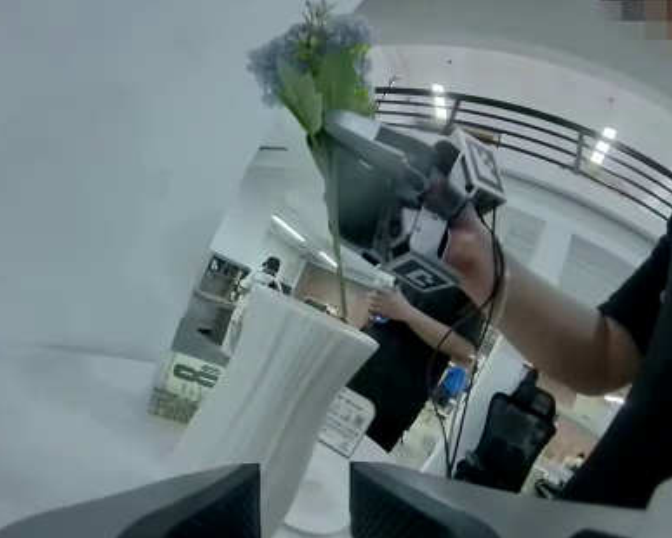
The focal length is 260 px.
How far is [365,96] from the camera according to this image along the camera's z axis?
0.783 ft

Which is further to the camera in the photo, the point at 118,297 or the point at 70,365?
the point at 118,297

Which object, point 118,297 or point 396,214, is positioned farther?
point 118,297

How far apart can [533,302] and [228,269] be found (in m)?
3.817

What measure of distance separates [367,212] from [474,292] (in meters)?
0.138

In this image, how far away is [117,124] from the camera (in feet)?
0.994

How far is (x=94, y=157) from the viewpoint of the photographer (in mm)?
289

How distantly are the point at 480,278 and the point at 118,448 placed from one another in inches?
17.09

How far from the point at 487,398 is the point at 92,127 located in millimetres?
2208

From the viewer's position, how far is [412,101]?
3.128 meters

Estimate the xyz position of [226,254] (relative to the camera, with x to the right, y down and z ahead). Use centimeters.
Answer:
(-164.9, -27.1, 380.8)

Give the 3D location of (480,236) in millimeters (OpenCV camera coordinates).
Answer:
(143, -36, 254)

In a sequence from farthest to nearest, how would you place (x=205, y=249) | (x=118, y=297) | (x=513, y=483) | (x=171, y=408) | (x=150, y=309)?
(x=513, y=483) → (x=205, y=249) → (x=150, y=309) → (x=118, y=297) → (x=171, y=408)

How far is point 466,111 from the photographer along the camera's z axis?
2.829 m

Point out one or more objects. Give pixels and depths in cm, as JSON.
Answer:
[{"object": "vase", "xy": [285, 380], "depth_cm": 11.1}]

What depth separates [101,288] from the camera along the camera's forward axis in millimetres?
338

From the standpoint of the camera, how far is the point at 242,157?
52.6 centimetres

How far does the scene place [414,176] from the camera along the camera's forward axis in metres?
0.236
